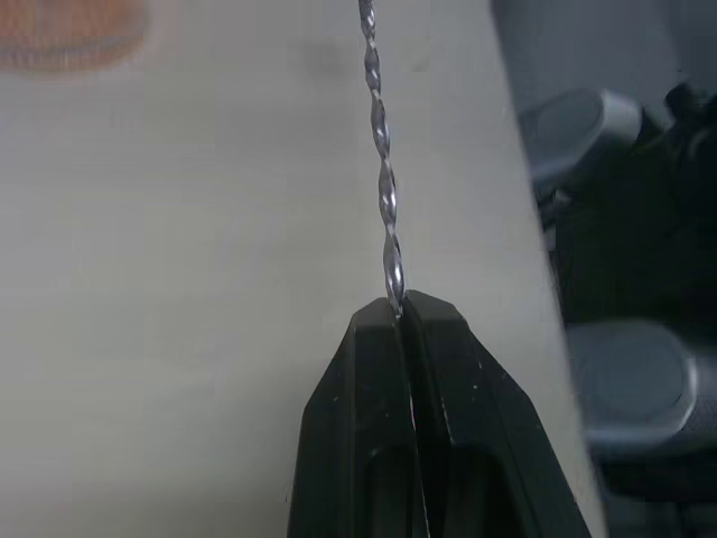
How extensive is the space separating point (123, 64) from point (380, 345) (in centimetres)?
16.9

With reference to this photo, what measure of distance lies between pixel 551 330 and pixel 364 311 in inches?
3.24

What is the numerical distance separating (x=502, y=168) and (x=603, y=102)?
0.969 feet

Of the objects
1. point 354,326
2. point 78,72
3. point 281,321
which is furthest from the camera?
point 78,72

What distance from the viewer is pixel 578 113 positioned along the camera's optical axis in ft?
1.351

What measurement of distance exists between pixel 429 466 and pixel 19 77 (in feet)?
0.648

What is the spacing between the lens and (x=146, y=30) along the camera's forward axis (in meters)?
0.183

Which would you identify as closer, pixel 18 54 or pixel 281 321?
pixel 281 321

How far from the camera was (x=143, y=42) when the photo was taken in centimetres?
18.0

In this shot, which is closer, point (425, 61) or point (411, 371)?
point (411, 371)

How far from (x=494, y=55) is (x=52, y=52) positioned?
0.186 metres

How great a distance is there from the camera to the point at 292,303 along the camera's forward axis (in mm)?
130

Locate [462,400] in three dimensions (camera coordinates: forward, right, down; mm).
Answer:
(62, 15, 19)

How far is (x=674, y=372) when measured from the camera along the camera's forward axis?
0.910 ft

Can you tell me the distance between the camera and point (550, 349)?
0.133m

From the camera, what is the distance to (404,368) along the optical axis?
0.067 meters

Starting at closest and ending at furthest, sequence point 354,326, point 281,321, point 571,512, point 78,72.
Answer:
point 571,512 → point 354,326 → point 281,321 → point 78,72

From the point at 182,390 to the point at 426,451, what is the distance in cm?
7.7

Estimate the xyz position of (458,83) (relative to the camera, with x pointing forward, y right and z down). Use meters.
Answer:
(0.187, 0.043, -0.078)

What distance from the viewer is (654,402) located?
282 millimetres

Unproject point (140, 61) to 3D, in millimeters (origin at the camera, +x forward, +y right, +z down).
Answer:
(175, -88, -83)

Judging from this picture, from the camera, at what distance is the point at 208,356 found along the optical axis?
12.0 centimetres

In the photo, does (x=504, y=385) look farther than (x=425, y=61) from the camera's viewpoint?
No
